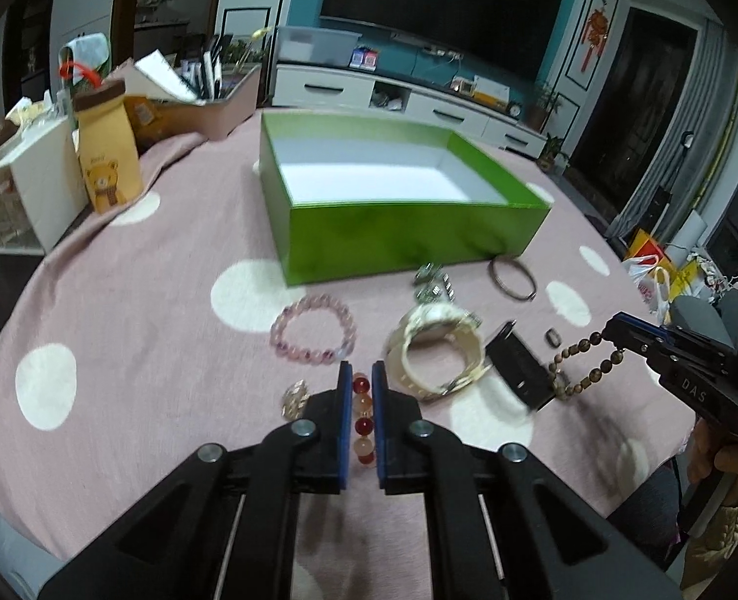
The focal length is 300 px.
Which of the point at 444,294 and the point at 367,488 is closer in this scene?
the point at 367,488

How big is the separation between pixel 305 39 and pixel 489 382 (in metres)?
1.898

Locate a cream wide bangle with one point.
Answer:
(439, 360)

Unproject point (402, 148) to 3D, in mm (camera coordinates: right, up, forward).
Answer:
(47, 210, 382)

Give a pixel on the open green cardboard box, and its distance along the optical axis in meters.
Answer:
[409,232], 0.223 meters

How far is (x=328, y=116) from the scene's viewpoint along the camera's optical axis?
308 millimetres

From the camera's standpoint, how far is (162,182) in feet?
0.899

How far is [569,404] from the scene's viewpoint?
0.208 metres

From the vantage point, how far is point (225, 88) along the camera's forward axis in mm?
341

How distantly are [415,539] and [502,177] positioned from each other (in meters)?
0.375

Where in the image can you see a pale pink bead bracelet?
[314, 333]

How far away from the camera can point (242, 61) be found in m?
0.342

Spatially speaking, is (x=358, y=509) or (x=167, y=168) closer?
(x=358, y=509)

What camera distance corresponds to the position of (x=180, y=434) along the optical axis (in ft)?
0.443

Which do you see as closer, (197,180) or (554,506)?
(554,506)

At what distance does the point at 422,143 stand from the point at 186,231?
0.328 m

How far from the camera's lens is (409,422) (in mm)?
78

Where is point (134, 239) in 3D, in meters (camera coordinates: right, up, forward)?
(-0.217, 0.054, 0.212)

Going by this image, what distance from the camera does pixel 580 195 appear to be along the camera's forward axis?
2177mm

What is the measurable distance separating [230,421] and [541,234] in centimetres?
44.6
